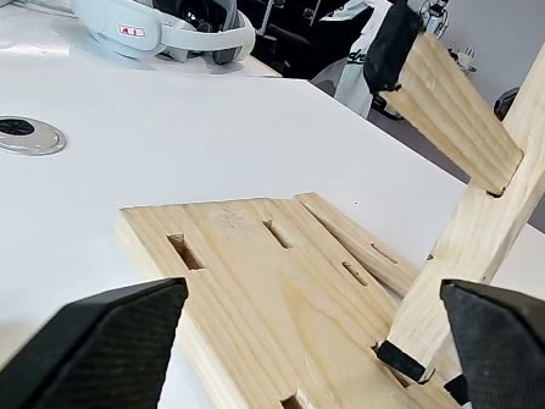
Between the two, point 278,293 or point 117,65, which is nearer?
point 278,293

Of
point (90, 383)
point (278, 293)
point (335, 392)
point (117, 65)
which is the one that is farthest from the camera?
point (117, 65)

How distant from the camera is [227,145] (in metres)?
0.463

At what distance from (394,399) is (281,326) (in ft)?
0.271

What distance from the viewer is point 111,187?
0.322m

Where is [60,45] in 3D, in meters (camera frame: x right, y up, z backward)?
(-0.262, 0.192, -0.529)

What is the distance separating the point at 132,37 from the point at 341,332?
0.493 m

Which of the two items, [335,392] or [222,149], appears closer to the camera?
[335,392]

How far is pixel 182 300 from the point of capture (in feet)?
0.310

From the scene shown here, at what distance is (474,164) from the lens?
7.16 inches

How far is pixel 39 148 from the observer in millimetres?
330

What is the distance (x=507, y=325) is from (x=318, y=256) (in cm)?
24.0

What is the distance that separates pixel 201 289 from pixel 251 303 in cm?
3.2

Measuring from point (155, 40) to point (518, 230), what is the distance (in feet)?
1.703

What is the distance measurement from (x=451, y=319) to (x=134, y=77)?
1.730 ft

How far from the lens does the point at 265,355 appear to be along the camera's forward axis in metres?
0.201

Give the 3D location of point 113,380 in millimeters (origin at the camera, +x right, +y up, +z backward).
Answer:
(-28, -32, -65)

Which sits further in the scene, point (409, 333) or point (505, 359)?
point (409, 333)

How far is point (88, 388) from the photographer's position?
5.9 centimetres

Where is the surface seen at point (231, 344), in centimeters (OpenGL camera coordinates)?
(-2.3, -7.8, -19.9)

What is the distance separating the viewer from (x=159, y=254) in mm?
240

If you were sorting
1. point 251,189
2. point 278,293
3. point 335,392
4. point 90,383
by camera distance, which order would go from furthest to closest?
point 251,189 → point 278,293 → point 335,392 → point 90,383

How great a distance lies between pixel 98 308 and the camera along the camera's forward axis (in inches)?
2.69
